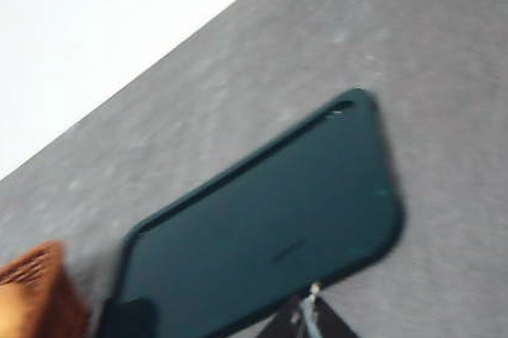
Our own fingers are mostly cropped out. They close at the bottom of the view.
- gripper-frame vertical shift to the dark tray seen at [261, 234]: down 8.3 cm
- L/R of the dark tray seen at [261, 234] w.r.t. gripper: left
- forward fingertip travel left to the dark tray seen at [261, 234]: 24.0 cm
